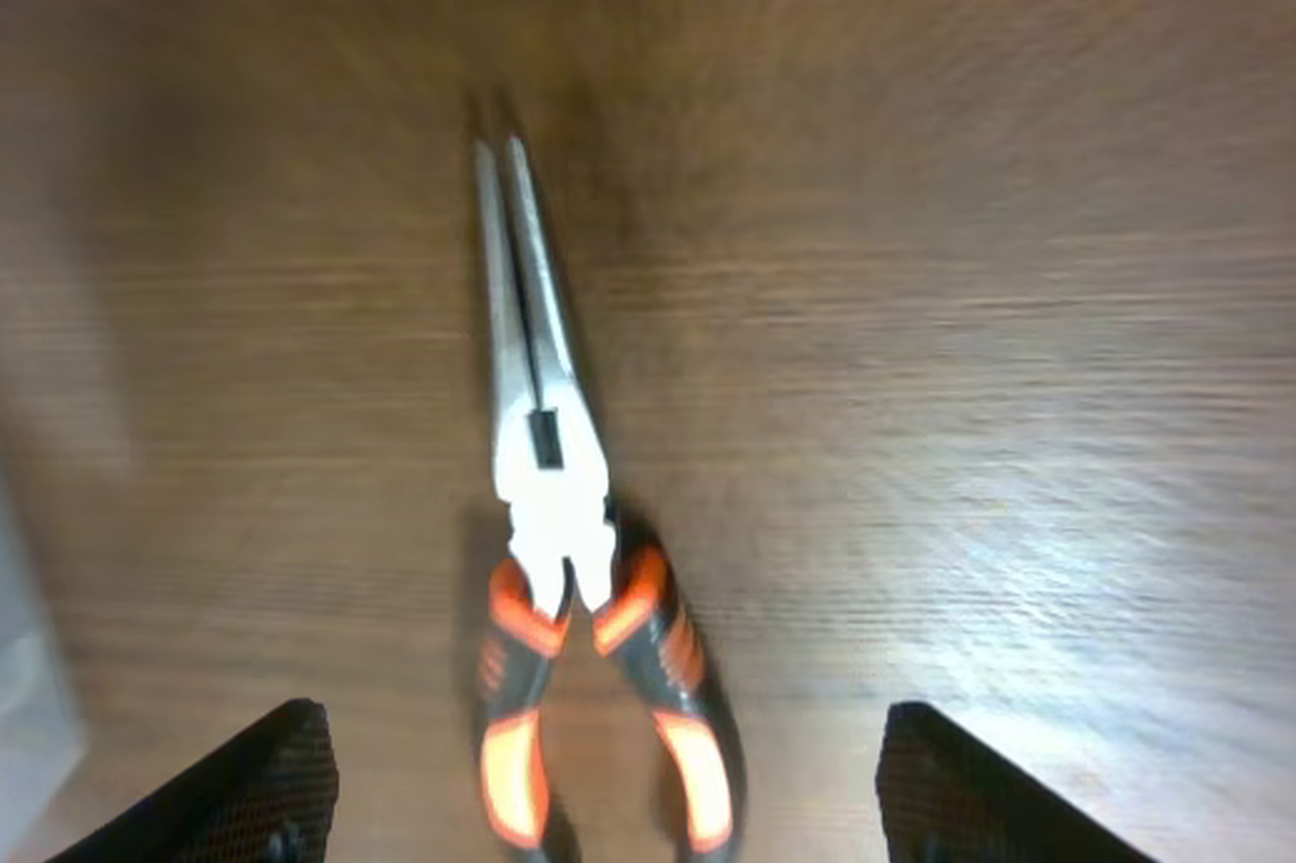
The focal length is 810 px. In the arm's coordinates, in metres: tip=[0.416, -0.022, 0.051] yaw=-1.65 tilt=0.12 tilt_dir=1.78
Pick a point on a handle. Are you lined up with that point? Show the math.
Handle: at (649, 639)
Spot straight below the gripper: (639, 483)
Gap right in the image ≈ 0.004 m
Gap up in the image ≈ -0.024 m
Image right, in the arm's axes = (cos(yaw), sin(yaw)) = (cos(-1.65), sin(-1.65)) = (-0.079, -0.997)
Image up, in the arm's axes = (-sin(yaw), cos(yaw)) = (0.997, -0.079)
Move = gap right * image right + gap up * image up = 0.004 * (-0.079, -0.997) + (-0.024) * (0.997, -0.079) = (-0.024, -0.002) m
New position = tip + move = (0.416, -0.022) + (-0.024, -0.002) = (0.392, -0.024) m
Length of the move = sqrt((-0.024)^2 + (-0.002)^2) = 0.024 m
Lined up (within 0.02 m)? 0.024 >= 0.02, so no
